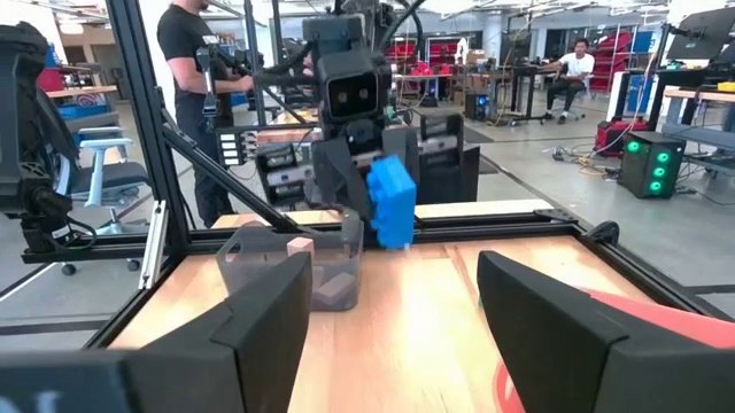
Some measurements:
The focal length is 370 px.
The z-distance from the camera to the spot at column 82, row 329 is 168.1 cm.
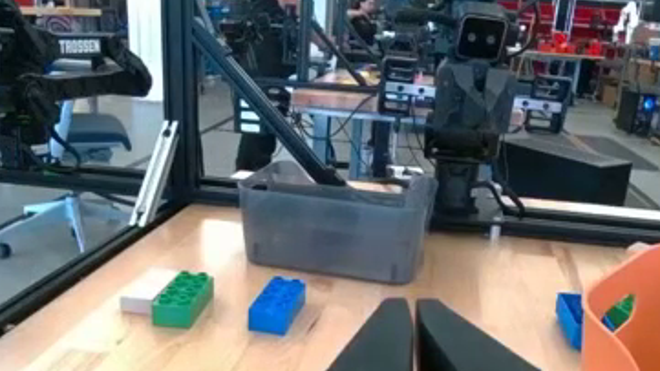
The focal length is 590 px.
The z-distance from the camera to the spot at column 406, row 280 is 56.8 cm.
